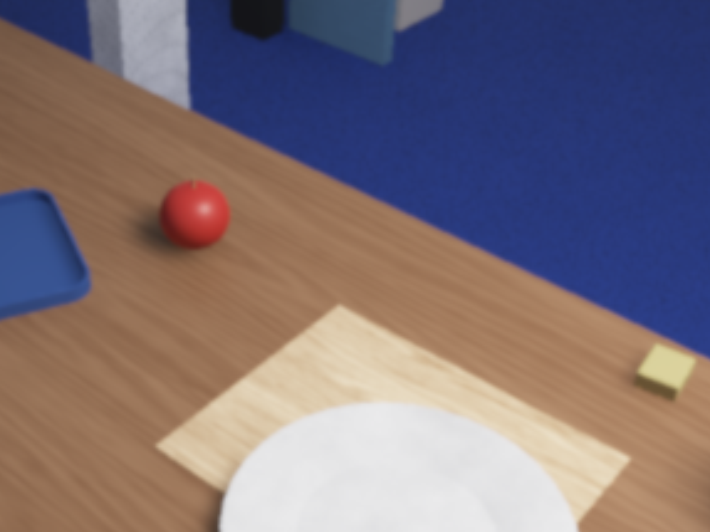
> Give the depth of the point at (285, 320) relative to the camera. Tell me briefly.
I'd say 0.929m.
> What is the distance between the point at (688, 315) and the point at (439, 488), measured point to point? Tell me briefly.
My estimate is 1.711m.
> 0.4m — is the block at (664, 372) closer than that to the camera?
No.
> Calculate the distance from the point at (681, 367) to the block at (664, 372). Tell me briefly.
The distance is about 0.016m.
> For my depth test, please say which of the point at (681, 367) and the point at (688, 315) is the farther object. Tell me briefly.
The point at (688, 315), it's more distant.
